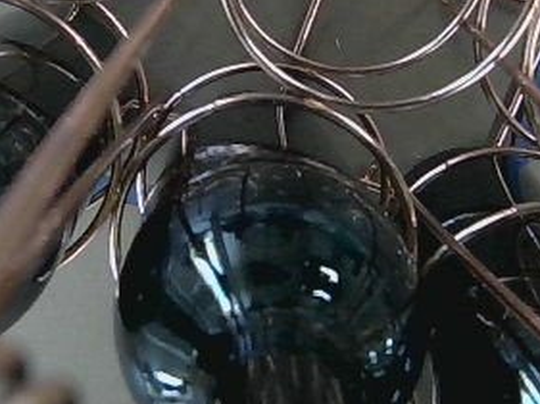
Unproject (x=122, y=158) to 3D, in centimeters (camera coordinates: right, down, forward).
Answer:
(-4.7, -1.4, 27.9)

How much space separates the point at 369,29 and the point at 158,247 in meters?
0.18

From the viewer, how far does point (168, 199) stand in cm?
20.2

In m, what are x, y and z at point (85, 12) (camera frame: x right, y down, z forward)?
(-0.069, -0.071, 0.325)

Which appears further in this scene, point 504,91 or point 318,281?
point 504,91

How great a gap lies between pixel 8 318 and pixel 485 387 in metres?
0.12

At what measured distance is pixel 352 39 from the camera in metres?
0.34

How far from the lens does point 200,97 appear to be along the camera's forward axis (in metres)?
0.35

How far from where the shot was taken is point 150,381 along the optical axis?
184mm

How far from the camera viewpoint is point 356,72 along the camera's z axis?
0.34m

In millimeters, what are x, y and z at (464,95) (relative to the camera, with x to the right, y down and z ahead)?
(76, -42, 352)

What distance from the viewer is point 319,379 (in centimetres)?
14.9

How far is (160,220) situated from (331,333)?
51 millimetres

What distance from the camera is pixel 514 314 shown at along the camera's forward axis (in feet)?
0.76

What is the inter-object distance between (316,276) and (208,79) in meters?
0.17

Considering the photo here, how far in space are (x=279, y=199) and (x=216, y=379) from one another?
0.143 ft

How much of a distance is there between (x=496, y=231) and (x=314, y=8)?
12.0 cm

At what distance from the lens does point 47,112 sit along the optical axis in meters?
0.22

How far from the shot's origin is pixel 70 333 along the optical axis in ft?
1.27
